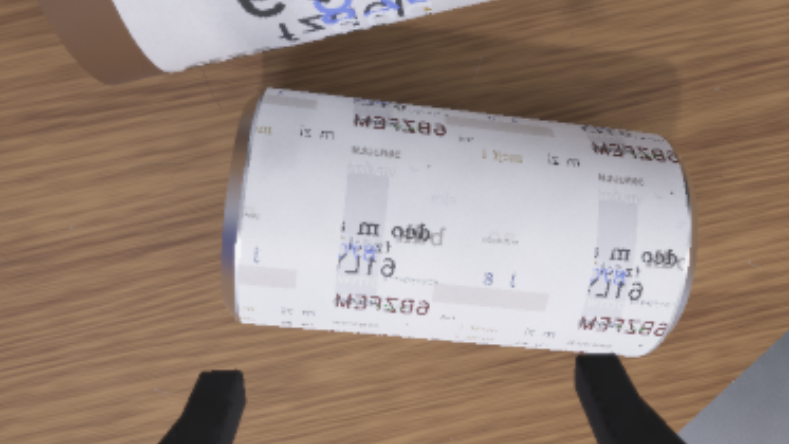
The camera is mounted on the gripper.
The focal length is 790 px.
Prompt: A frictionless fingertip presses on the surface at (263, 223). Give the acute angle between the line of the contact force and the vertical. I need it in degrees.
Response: 14 degrees

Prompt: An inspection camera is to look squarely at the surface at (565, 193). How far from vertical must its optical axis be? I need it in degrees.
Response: 41 degrees

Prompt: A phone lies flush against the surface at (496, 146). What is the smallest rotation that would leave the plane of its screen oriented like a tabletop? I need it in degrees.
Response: 63 degrees

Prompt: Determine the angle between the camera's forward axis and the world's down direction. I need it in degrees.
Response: 22 degrees

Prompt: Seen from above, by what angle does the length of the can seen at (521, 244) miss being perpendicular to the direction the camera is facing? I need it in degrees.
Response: 7 degrees

